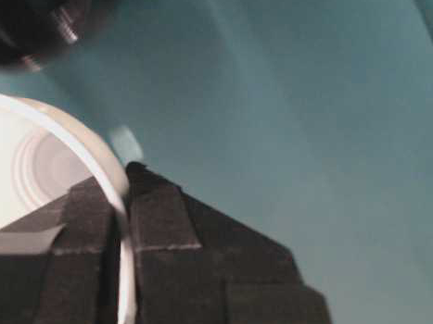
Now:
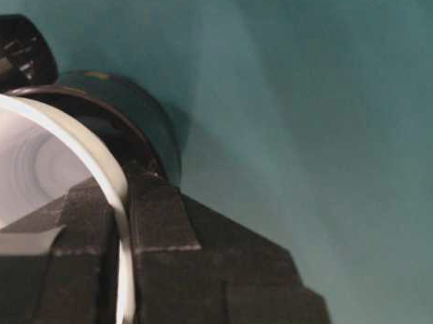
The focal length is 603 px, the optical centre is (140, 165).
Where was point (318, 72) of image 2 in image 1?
out of view
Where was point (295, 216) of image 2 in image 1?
[227, 22]
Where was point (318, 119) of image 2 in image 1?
out of view
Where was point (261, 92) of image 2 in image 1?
out of view
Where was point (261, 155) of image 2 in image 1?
out of view
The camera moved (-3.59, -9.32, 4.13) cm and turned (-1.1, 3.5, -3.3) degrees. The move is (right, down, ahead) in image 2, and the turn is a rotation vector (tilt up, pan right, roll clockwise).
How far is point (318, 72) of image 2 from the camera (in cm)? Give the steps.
In image 1: out of view, so can't triangulate
Depth ≈ 23.4 cm
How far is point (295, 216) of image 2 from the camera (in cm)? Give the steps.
In image 1: (227, 22)
Lens distortion: small
Without the rotation = (227, 22) rotated by (1.1, -3.5, 3.3) degrees = (198, 15)
Parallax in y = 15 - 216 = -201 px
Pixels from centre = 15 - 165 = -150 px
Depth = (focal length · move down - pixels from centre · move ahead) / parallax = (603 · (-9.32) - (-150) · 4.13) / (-201) = (-5619.96 - (-619.5)) / (-201) = -5000.46 / (-201) = 24.9 cm
